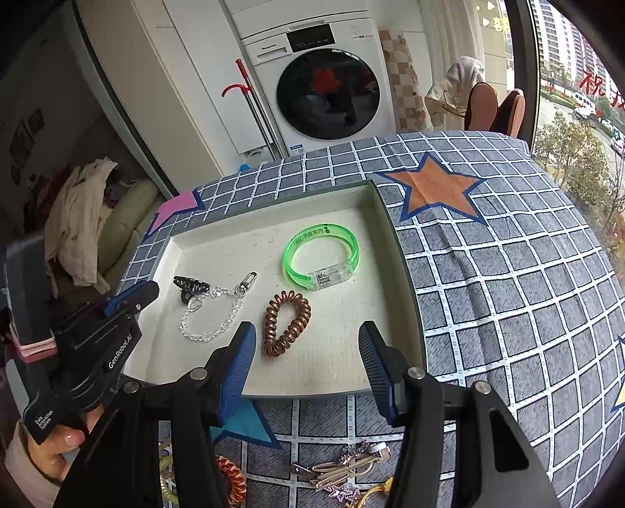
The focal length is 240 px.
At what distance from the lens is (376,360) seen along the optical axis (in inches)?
3.53

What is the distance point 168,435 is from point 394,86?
1.433 meters

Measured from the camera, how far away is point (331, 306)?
20.8 centimetres

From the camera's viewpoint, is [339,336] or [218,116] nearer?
[339,336]

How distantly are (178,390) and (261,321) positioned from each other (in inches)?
6.04

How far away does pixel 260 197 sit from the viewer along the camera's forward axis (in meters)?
0.353

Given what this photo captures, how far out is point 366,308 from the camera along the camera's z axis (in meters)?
0.198

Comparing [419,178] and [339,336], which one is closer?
[339,336]

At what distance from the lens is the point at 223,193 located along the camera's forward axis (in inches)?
15.79

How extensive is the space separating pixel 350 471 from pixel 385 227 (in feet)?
0.691

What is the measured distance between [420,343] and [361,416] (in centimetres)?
6.9

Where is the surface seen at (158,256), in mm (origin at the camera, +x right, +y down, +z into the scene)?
(-203, -14, 288)

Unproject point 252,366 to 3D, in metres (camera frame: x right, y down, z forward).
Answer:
(-0.047, 0.087, 0.193)

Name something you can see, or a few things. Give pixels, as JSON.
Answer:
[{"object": "orange braided band", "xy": [233, 479]}, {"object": "spiral hair tie", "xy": [287, 322]}]

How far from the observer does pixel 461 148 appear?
29.8cm

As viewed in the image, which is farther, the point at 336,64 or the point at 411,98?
the point at 411,98

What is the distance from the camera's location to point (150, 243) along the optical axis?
393 mm

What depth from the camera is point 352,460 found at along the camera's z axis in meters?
0.124
